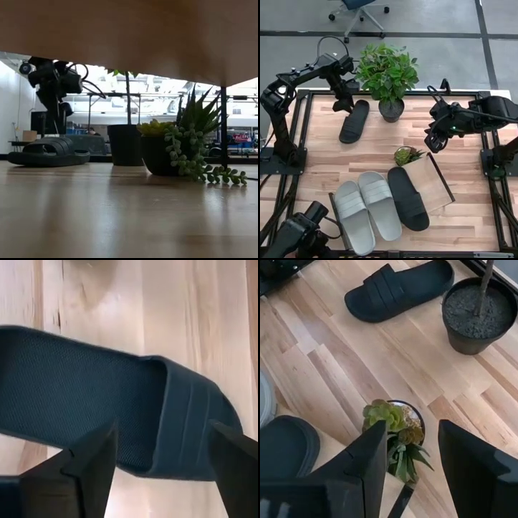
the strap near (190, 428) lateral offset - Right 2.3 cm
